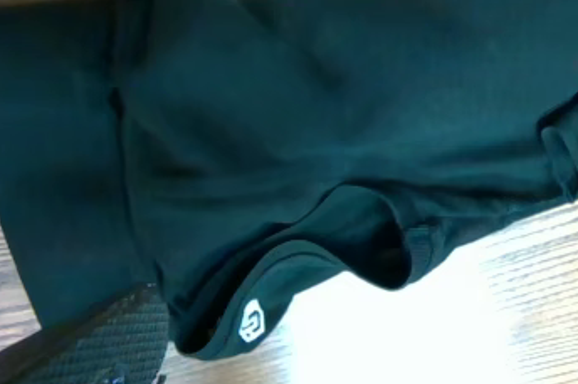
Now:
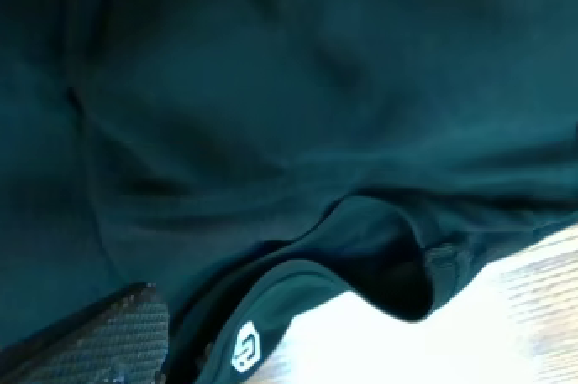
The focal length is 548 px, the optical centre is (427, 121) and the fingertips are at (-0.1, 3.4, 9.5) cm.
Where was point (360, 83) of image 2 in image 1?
[345, 88]
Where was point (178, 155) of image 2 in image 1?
[198, 144]
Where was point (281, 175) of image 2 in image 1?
[282, 166]
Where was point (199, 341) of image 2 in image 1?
[211, 312]
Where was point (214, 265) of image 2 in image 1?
[225, 244]
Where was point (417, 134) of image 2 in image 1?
[396, 132]
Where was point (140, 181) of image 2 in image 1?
[166, 167]
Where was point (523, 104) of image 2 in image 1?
[485, 106]
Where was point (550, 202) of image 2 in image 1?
[516, 193]
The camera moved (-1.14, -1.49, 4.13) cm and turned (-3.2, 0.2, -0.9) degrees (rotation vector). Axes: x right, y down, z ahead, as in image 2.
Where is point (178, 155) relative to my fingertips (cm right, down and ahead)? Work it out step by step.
Match in image 1: (198, 144)
Lens distortion: small
Corrected for the turn = (198, 144) rotated by (3.2, -0.2, 0.9) degrees = (196, 110)
Parallax in y = 110 − 155 = -45 px
Pixels from centre = 110 − 121 = -11 px
Depth = (focal length × move down − pixels from centre × move ahead) ÷ parallax = (548 × (-1.49) − (-11) × 4.13) ÷ (-45) = (-816.52 − (-45.43)) ÷ (-45) = -771.09 ÷ (-45) = 17.1 cm
Right of the camera = (x − centre x) × depth ÷ focal length = (178 − 427) × 17.1 ÷ 548 = -7.8 cm
Down from the camera = (y − centre y) × depth ÷ focal length = (155 − 121) × 17.1 ÷ 548 = 1.1 cm
Offset = (right, down, depth) − fingertips = (-7.8, 1.1, 17.1) − (-0.1, 3.4, 9.5) = (-7.7, -2.3, 7.6) cm
Would closing now pinch that exact spot? no
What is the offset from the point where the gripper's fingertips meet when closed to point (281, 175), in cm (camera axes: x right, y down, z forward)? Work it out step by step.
Match in image 1: (282, 166)
Lens distortion: small
Corrected for the turn = (282, 166) rotated by (3.2, -0.2, 0.9) degrees = (280, 133)
Parallax in y = 133 − 175 = -42 px
Pixels from centre = 133 − 121 = 12 px
Depth = (focal length × move down − pixels from centre × move ahead) ÷ parallax = (548 × (-1.49) − 12 × 4.13) ÷ (-42) = (-816.52 − 49.56) ÷ (-42) = -866.08 ÷ (-42) = 20.6 cm
Right of the camera = (x − centre x) × depth ÷ focal length = (281 − 427) × 20.6 ÷ 548 = -5.5 cm
Down from the camera = (y − centre y) × depth ÷ focal length = (175 − 121) × 20.6 ÷ 548 = 2.0 cm
Offset = (right, down, depth) − fingertips = (-5.5, 2.0, 20.6) − (-0.1, 3.4, 9.5) = (-5.4, -1.4, 11.1) cm
Would closing now pinch that exact spot? no
